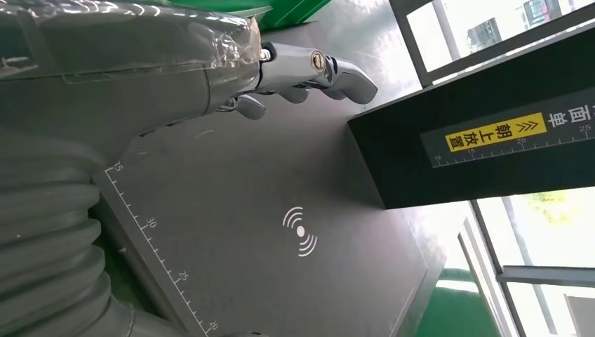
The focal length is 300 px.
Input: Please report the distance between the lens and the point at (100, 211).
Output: 8.3 in
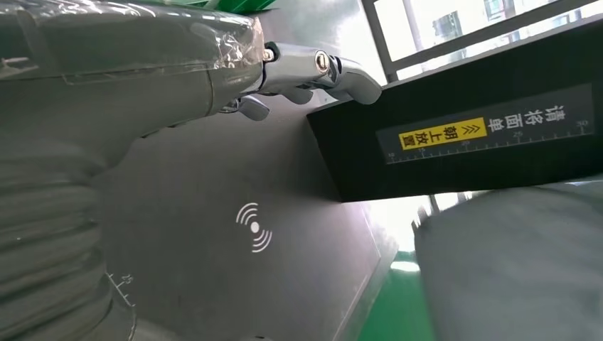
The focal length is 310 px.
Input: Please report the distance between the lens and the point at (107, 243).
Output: 8.7 in
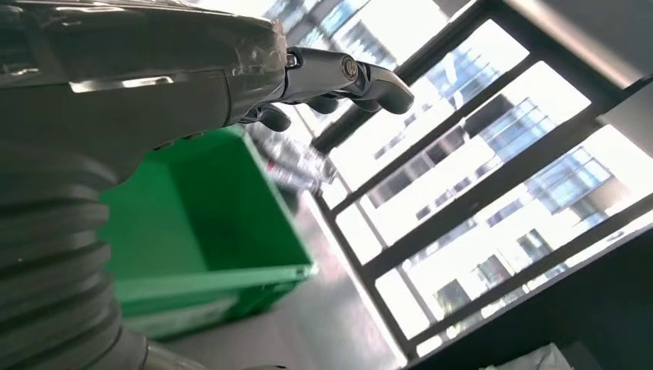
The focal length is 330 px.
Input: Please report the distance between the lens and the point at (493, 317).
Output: 13.4 in
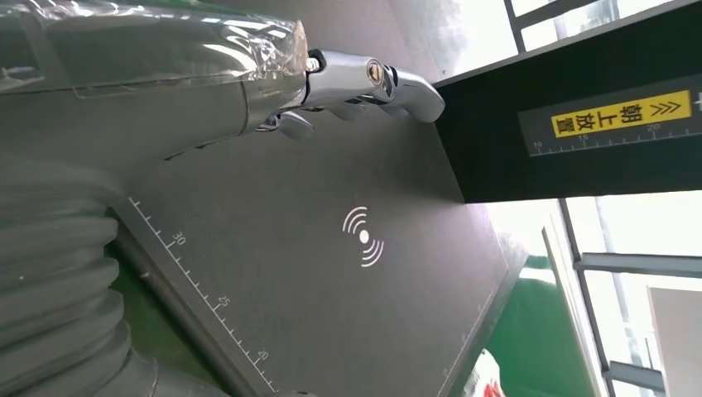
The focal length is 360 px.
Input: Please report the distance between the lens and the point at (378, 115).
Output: 13.6 in
